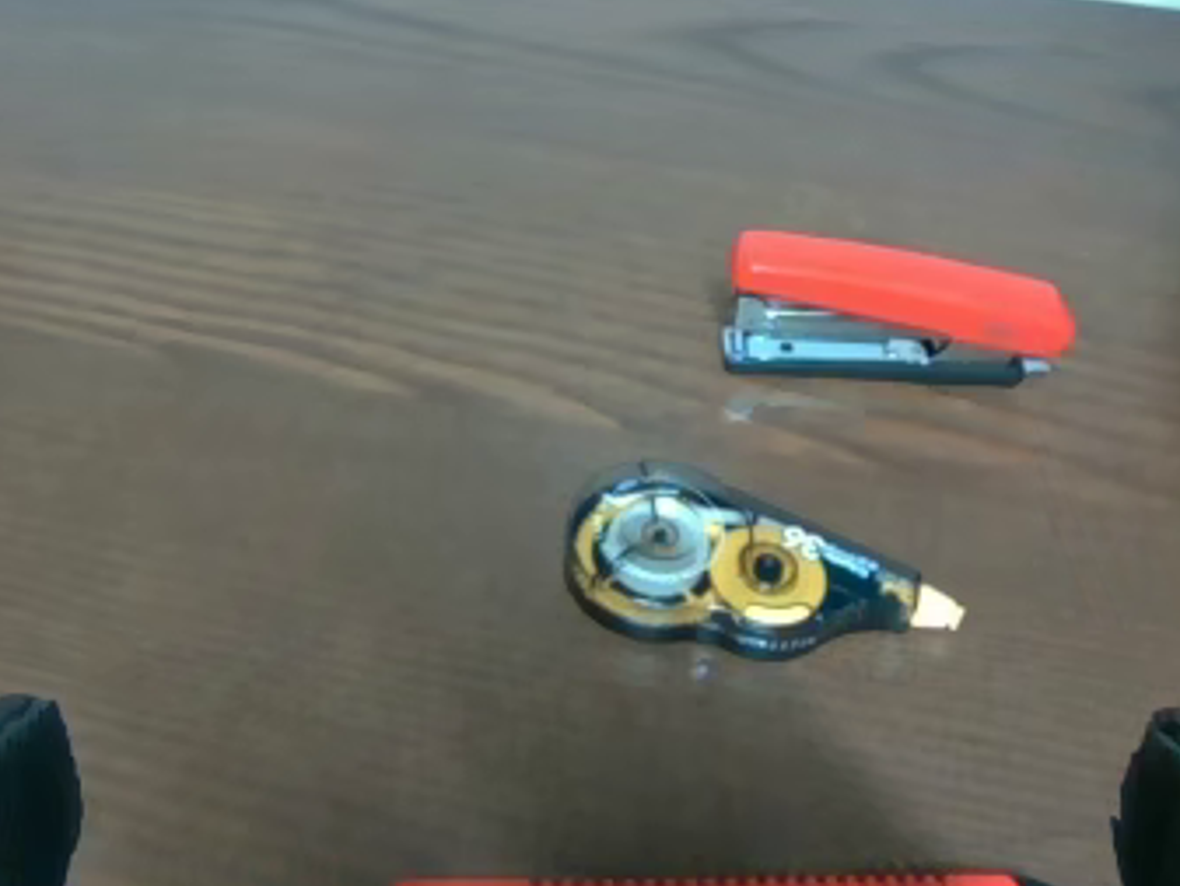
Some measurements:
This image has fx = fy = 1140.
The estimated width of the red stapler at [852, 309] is 0.04 metres.
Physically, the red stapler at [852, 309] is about 0.10 metres in length.
